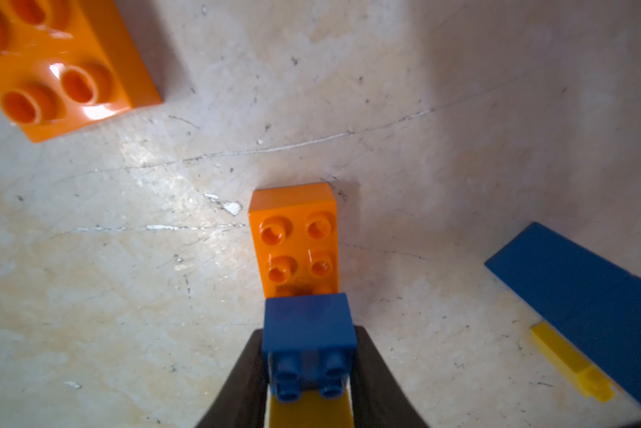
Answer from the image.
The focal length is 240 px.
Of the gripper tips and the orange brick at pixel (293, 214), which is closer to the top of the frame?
the orange brick at pixel (293, 214)
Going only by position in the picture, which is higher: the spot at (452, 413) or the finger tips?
the finger tips
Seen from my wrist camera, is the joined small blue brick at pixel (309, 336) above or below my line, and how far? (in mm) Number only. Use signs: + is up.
17
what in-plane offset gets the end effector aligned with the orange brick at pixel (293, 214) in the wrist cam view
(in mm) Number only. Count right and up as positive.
(-5, 49)
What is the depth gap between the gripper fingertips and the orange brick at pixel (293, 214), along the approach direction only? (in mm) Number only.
14
